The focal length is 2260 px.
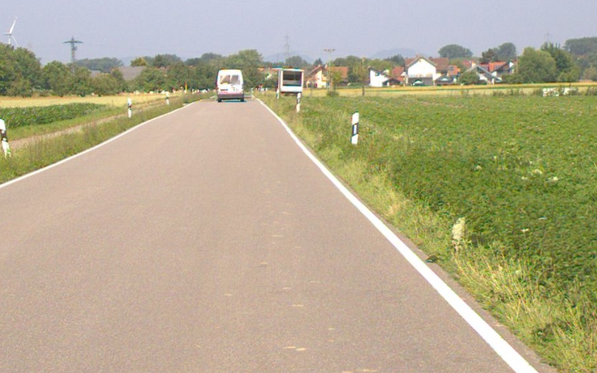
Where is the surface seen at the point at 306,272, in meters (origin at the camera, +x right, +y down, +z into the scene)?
(0.06, 0.70, 18.47)

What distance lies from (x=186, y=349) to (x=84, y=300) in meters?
3.04

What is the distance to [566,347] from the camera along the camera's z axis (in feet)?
42.1

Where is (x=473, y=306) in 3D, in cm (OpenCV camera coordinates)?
(120, 82, 1560)

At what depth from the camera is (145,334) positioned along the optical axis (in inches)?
546

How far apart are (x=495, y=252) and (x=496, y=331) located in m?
4.56

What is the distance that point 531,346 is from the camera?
13.3m

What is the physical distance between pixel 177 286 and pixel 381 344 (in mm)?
4015

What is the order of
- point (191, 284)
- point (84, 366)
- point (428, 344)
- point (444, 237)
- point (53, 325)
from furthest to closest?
point (444, 237)
point (191, 284)
point (53, 325)
point (428, 344)
point (84, 366)

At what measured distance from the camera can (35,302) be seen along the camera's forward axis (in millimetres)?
16111

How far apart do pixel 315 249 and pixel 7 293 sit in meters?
4.79

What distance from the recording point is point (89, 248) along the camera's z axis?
21373mm

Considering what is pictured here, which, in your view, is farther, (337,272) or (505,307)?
(337,272)

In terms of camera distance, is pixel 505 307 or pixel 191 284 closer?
pixel 505 307

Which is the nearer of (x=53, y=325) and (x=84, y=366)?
(x=84, y=366)

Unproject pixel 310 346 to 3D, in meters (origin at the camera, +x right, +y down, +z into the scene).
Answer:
(0.07, 0.92, 13.21)

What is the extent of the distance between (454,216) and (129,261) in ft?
17.8

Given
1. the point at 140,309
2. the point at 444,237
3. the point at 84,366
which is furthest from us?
the point at 444,237

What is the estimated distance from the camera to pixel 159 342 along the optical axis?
13.4 meters

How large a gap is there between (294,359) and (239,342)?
2.94ft

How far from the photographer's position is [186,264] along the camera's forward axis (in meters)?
19.3

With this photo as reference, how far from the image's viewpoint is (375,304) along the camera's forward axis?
624 inches

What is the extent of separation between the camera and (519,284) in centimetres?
1598
